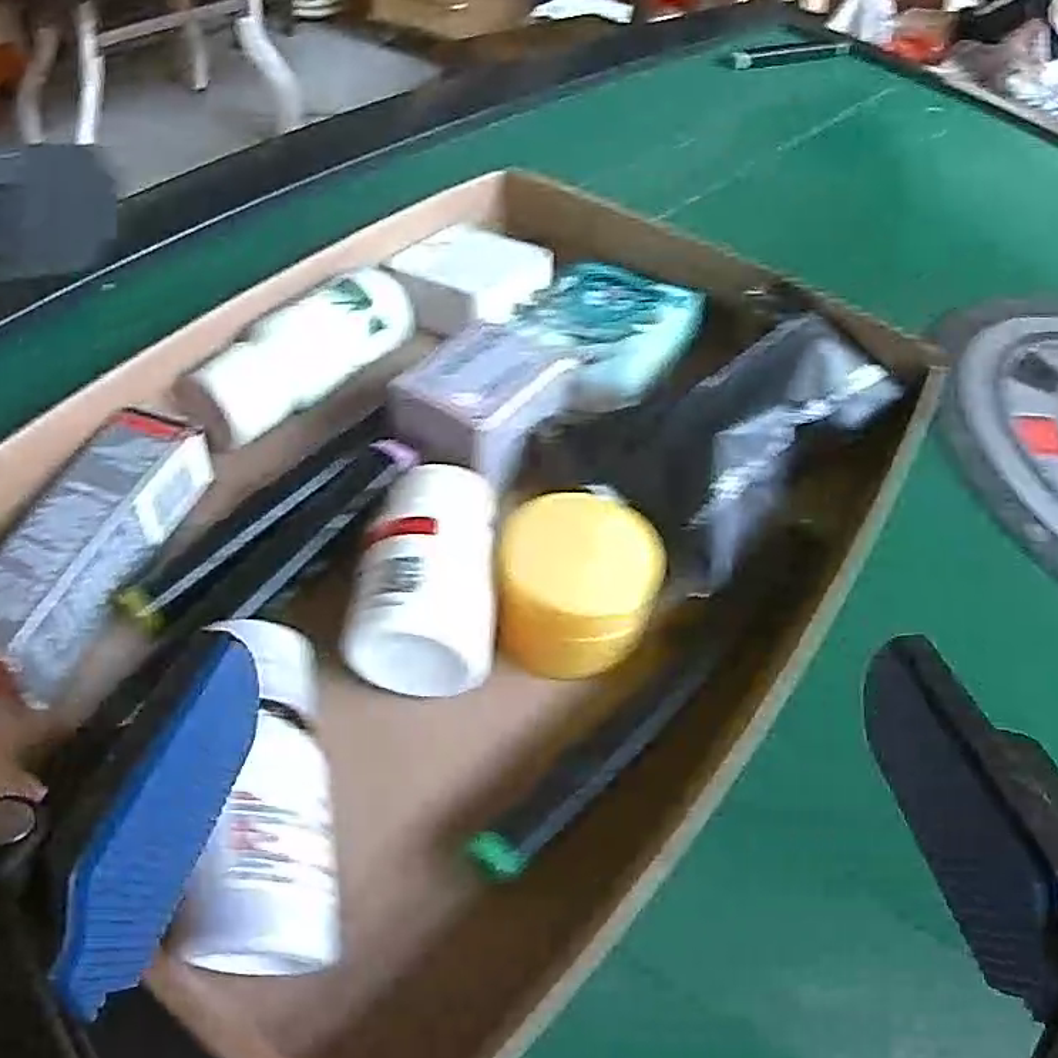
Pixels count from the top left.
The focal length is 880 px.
- How far into the scene is the yellow-lidded jar, counting from the camera? In millimetres, please. A rough figure will do.
= 206
- How wide is the yellow-lidded jar, for grasping purposes? In millimetres, please. A rough figure will do.
= 40
